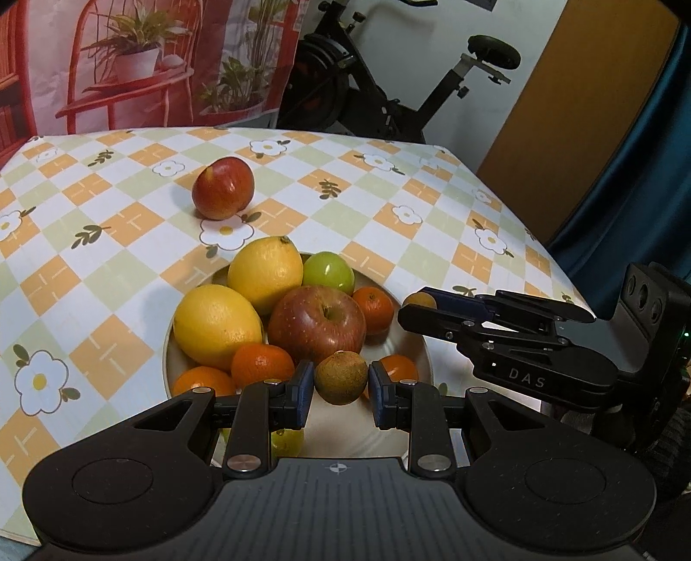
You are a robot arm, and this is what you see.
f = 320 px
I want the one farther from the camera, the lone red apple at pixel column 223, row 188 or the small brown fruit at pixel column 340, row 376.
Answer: The lone red apple
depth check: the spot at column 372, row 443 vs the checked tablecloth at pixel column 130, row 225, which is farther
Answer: The checked tablecloth at pixel column 130, row 225
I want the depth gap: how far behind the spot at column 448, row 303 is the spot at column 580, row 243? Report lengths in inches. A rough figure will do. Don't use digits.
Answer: Twenty-two inches
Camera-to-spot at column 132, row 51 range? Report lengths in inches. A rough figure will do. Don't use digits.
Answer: Twenty-two inches
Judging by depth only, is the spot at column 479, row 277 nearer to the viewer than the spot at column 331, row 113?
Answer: Yes
